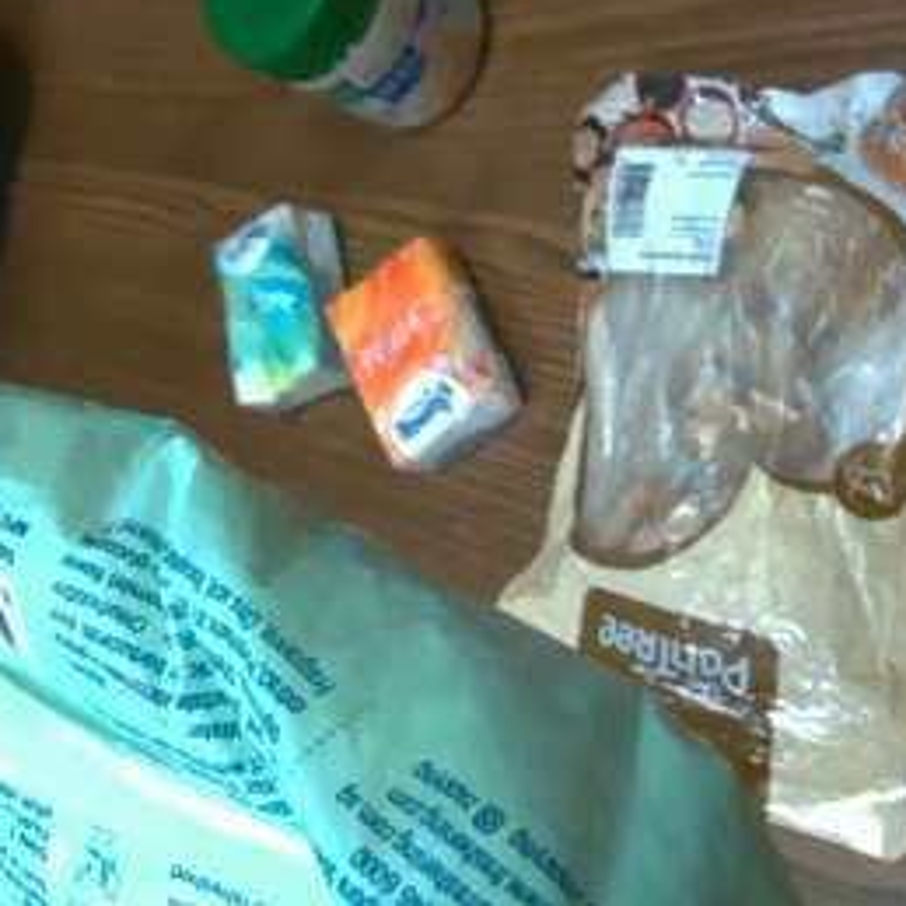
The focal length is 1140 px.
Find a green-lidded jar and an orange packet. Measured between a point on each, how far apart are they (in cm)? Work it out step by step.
Green-lidded jar: at (341, 8), depth ≈ 37.2 cm
Orange packet: at (435, 379), depth ≈ 40.9 cm
Gap in the image plane ≈ 12.1 cm
Depth gap = 40.9 - 37.2 = 3.7 cm
Total distance = √(gap in the image plane² + depth gap²) = √(12.1² + 3.7²) = 12.7 cm
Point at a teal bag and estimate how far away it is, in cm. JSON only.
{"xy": [278, 743], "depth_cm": 8.1}
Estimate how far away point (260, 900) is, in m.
0.097
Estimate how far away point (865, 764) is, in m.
0.334
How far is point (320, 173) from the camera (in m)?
0.484
